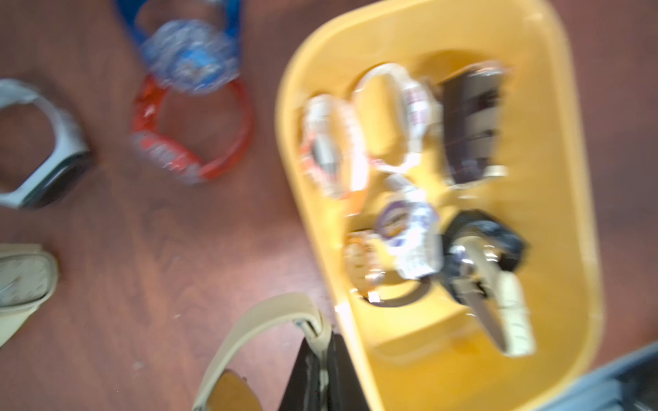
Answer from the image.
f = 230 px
The picture puts pixel [480, 30] at a depth of 14.4 centimetres.
Measured in 3D, the distance from pixel [52, 185] to pixel [66, 295] is 7.7 centimetres.
The range from the camera to pixel [404, 136] is 18.0 centimetres.
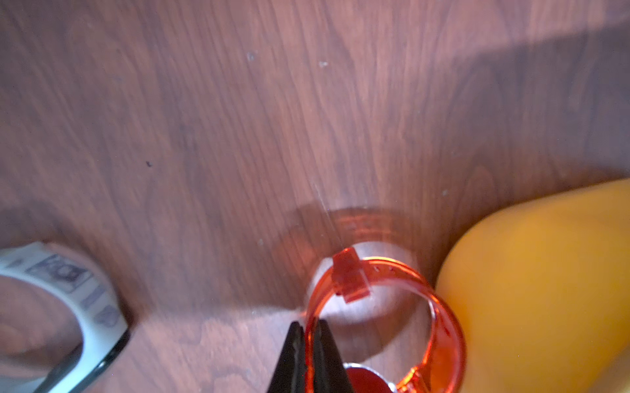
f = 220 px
The picture puts pixel [419, 177] at a depth of 9.5 centimetres.
Measured in 3D, the distance from pixel [382, 23] to pixel [419, 177] is 5.7 centimetres.
The range from the camera to pixel [459, 260] is 9.5 centimetres.
